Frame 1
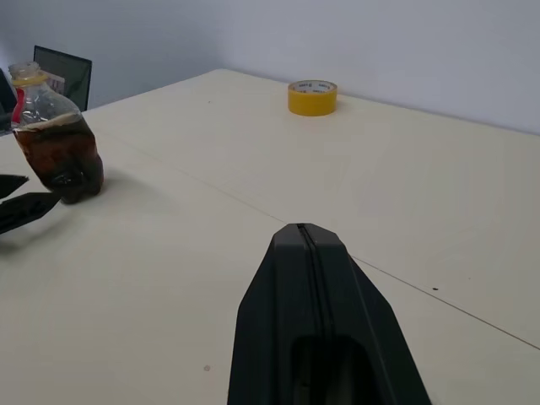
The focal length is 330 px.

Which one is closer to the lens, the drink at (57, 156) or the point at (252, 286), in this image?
The point at (252, 286)

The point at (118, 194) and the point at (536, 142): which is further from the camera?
The point at (536, 142)

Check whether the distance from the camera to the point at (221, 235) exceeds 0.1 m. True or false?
True

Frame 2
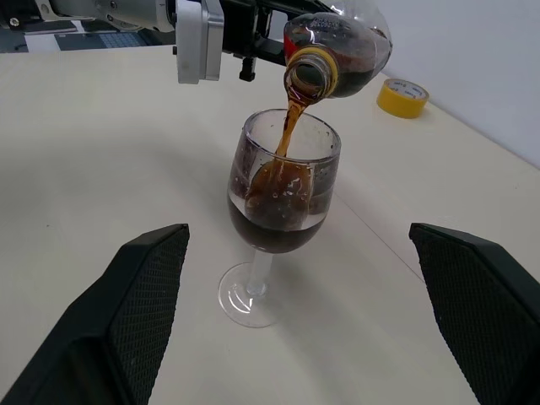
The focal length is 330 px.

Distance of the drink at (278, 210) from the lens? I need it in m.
0.196 m

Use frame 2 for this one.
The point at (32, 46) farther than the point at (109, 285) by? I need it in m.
0.763 m

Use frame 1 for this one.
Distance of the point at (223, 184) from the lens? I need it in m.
0.399 m

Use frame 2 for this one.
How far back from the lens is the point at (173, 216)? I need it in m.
0.357 m

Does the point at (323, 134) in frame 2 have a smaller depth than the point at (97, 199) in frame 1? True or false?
True

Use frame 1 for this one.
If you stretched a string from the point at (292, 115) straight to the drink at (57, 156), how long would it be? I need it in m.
0.357 m

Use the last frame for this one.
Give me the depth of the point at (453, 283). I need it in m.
0.080 m

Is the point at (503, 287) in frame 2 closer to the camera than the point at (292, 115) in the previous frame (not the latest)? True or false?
True

